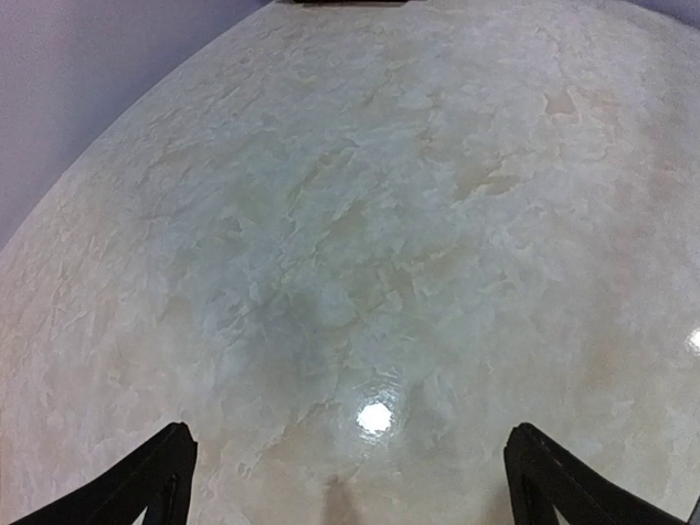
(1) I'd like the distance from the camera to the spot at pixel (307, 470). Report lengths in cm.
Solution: 17.4
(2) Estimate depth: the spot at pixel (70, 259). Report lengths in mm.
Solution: 310
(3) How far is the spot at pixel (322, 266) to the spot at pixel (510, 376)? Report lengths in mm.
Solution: 129
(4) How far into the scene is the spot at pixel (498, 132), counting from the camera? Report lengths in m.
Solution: 0.259
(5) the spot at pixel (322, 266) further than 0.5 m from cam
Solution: No
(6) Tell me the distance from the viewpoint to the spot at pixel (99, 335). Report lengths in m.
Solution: 0.251
